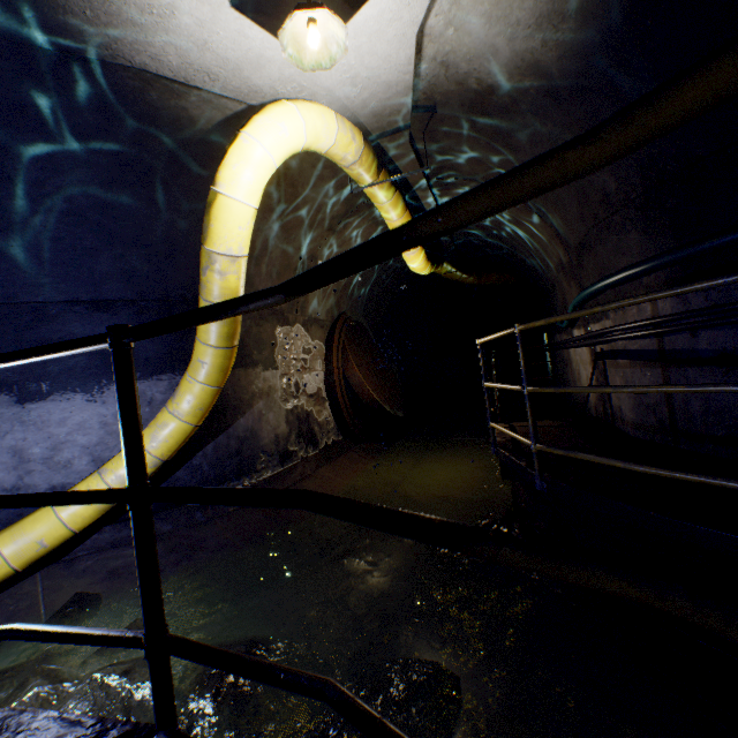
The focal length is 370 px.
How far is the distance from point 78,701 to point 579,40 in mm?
5489

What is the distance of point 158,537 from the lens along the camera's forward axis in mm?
4195

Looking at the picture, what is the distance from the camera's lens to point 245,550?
419cm

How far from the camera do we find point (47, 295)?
13.1 ft

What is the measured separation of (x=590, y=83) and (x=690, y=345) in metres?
2.27

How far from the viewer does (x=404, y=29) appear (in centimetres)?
300

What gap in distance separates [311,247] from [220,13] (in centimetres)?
352

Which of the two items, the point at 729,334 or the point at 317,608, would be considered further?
the point at 317,608

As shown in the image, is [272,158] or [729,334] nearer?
[729,334]

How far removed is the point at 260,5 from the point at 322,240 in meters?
3.61

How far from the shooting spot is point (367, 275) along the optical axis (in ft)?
27.9

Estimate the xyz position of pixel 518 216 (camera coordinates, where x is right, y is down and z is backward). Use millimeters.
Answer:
(2351, -2405, -5809)

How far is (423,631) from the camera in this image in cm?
281

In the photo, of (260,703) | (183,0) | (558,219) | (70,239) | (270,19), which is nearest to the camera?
(260,703)

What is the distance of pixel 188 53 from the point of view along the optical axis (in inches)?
117

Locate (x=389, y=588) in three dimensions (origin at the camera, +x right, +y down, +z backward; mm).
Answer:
(187, 2039, -3426)

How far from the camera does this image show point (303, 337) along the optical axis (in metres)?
6.79

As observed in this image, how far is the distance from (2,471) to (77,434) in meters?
0.70

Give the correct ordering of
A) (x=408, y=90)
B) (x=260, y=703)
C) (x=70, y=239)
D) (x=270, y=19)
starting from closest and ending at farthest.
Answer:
(x=260, y=703) → (x=270, y=19) → (x=408, y=90) → (x=70, y=239)

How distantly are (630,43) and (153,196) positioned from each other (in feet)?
14.7

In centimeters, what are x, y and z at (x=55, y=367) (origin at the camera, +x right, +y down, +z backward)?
(-343, -2, -405)

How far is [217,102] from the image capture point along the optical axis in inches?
141

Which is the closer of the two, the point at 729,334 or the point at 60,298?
the point at 729,334
